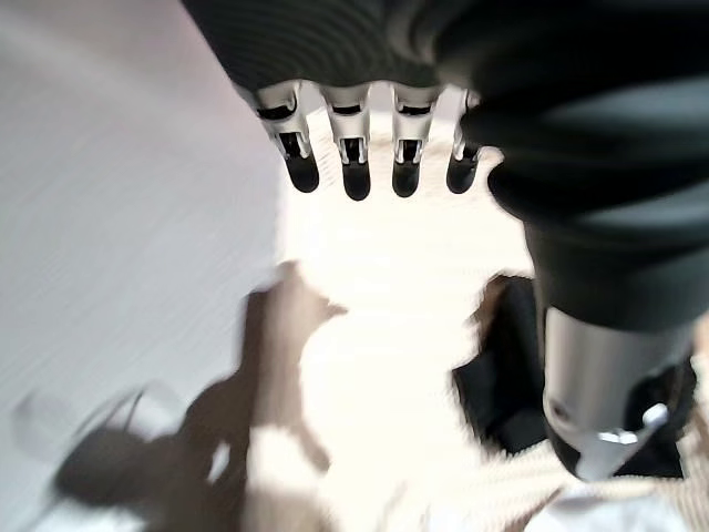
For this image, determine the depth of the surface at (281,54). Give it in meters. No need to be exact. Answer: The depth is 0.07 meters.
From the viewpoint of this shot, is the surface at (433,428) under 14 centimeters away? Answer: No.
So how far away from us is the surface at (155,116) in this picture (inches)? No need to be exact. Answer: Roughly 13 inches.
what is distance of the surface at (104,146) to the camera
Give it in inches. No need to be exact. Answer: Depth: 12 inches.
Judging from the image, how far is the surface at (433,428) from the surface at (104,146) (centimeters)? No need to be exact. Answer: Roughly 38 centimeters.
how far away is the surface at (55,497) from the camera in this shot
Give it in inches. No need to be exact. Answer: 9 inches or so.
